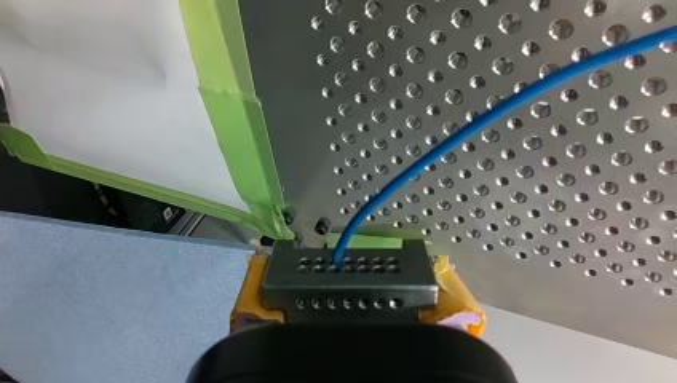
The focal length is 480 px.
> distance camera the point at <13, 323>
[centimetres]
59.9cm
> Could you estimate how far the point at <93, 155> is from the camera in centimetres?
44.5cm
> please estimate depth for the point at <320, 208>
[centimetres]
35.6cm
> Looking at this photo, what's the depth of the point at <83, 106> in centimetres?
38.8cm
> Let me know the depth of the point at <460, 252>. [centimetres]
32.8cm
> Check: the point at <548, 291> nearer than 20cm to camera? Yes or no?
no
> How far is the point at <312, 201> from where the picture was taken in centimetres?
35.5cm
